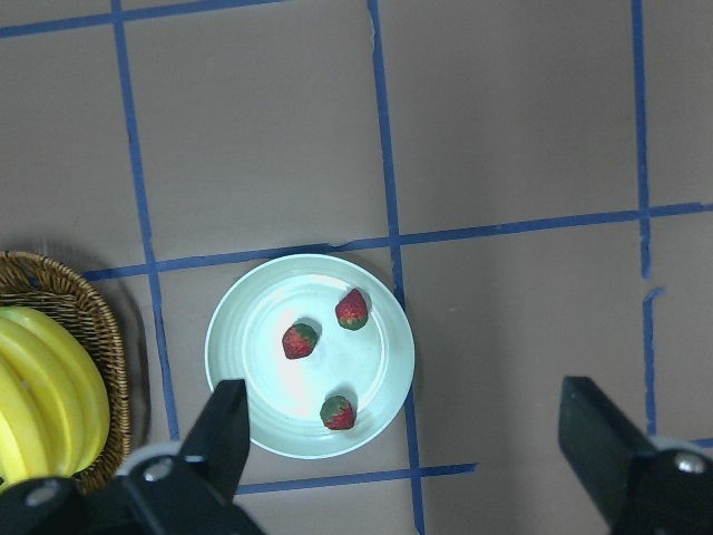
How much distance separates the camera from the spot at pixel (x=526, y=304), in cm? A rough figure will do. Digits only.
51

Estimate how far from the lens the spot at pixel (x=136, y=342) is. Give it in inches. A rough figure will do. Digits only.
20

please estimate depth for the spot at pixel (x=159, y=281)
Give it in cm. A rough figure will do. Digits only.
51

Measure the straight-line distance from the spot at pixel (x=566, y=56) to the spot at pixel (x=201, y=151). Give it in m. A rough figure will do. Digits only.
0.35

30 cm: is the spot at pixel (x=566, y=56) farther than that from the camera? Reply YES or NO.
YES.

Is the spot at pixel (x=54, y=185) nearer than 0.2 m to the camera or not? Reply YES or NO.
NO.

